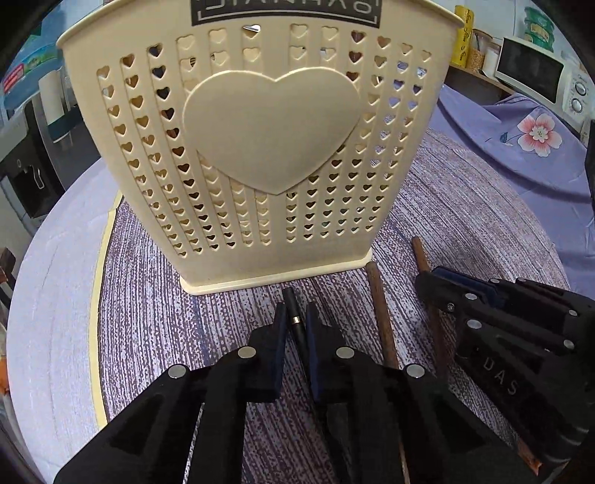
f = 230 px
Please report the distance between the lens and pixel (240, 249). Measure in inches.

4

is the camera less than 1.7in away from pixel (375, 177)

no

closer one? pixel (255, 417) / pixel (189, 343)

pixel (255, 417)

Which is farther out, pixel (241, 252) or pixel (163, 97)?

pixel (241, 252)

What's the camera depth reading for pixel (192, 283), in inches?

5

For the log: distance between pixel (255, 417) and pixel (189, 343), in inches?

2

